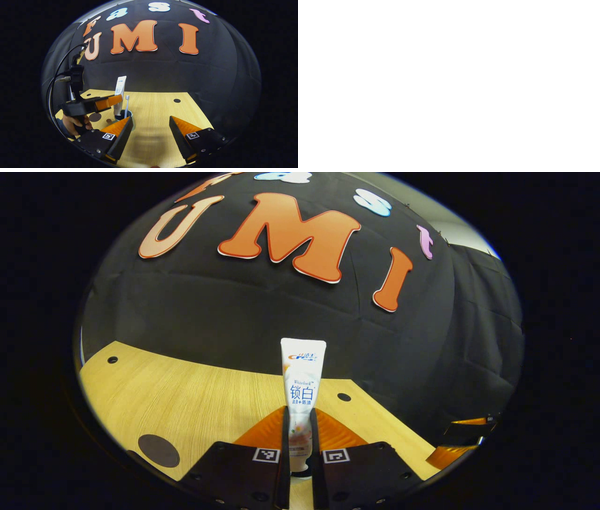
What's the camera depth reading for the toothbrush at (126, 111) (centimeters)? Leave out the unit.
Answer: 27.6
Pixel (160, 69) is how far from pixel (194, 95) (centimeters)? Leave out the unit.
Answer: 39.8
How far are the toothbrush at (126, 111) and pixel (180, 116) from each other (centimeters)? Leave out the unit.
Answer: 26.7
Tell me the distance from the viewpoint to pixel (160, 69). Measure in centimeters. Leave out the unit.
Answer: 51.7
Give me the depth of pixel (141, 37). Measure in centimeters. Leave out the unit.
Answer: 39.7
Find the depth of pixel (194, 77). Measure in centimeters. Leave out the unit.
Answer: 50.6
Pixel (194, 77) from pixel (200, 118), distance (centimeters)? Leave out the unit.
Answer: 35.5
